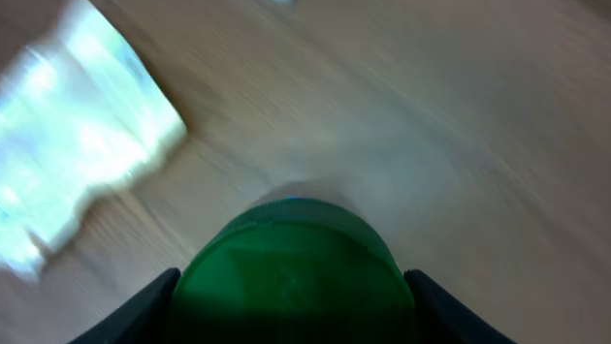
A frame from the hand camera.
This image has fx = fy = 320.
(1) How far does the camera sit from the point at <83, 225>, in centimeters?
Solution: 29cm.
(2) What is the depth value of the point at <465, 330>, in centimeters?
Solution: 6cm.
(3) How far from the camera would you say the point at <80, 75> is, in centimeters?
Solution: 27cm.
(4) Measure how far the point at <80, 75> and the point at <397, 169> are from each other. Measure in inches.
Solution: 11in.
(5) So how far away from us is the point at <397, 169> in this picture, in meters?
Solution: 0.27m.
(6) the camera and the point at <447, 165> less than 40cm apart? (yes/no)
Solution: Yes.
